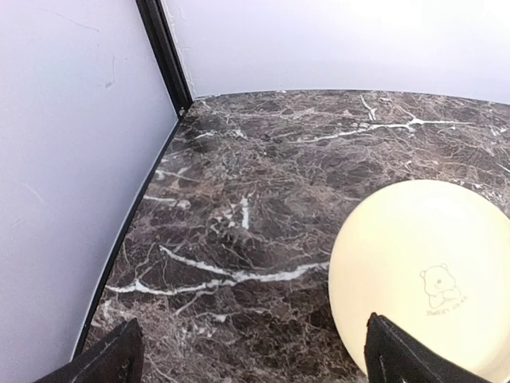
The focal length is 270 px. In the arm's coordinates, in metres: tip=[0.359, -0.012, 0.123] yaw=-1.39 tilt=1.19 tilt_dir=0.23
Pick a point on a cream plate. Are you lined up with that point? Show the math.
Cream plate: pixel (421, 272)
Going straight down, the gripper lands at: (275, 370)
Gap right in the picture ≈ 0.130 m
Gap up in the picture ≈ 0.059 m
Picture right, in the arm's axes = (cos(yaw), sin(yaw)) = (cos(-1.39), sin(-1.39)) = (0.180, -0.984)
Picture up, in the arm's axes = (-sin(yaw), cos(yaw)) = (0.984, 0.180)
Move = gap right × picture right + gap up × picture up = 0.130 × (0.180, -0.984) + 0.059 × (0.984, 0.180) = (0.081, -0.117) m
New position = tip + move = (0.359, -0.012) + (0.081, -0.117) = (0.440, -0.129) m
Length of the move = √(0.081² + (-0.117)²) = 0.142 m
Lined up (within 0.02 m)? 0.142 ≥ 0.02, so no
